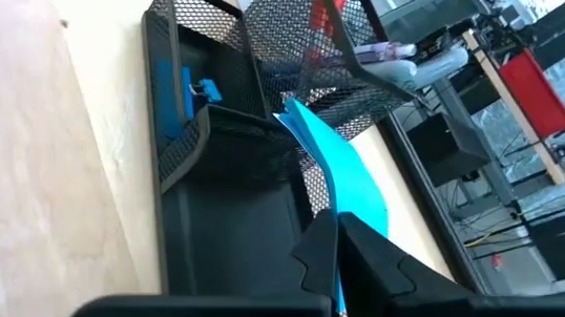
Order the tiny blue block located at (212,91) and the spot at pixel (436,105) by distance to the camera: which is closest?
tiny blue block located at (212,91)
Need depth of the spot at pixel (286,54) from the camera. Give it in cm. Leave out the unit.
19.3
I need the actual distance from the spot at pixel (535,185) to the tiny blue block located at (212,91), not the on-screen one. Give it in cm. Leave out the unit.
241.8
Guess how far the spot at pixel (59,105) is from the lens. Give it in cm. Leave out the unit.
15.9
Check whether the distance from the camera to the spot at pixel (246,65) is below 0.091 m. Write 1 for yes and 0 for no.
0
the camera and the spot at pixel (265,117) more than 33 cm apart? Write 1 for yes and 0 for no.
0
